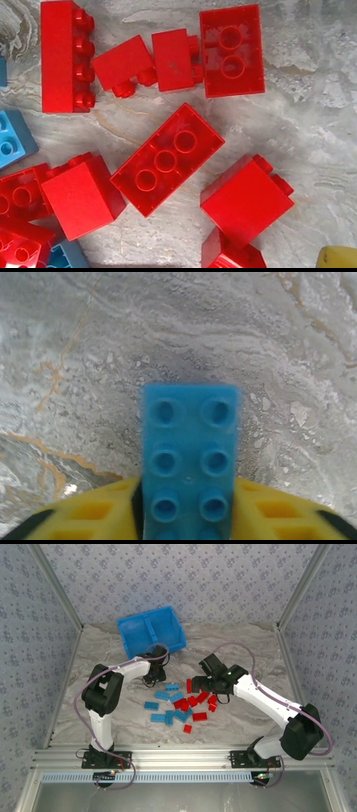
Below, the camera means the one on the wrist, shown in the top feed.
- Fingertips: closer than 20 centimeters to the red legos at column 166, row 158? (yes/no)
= Yes
